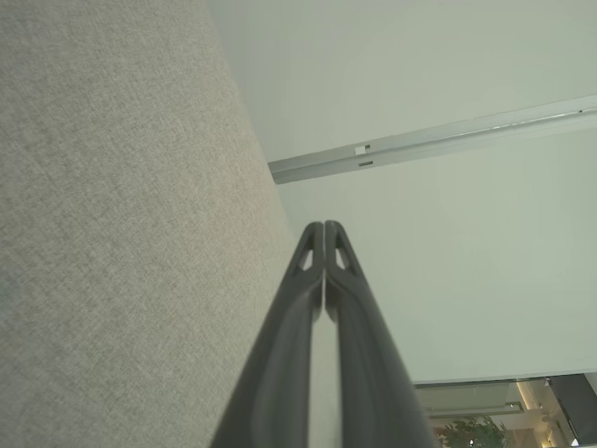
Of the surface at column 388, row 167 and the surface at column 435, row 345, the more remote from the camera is the surface at column 435, row 345.
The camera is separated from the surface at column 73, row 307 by fourteen centimetres.
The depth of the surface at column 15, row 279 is thirteen centimetres.
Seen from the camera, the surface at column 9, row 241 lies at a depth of twelve centimetres.
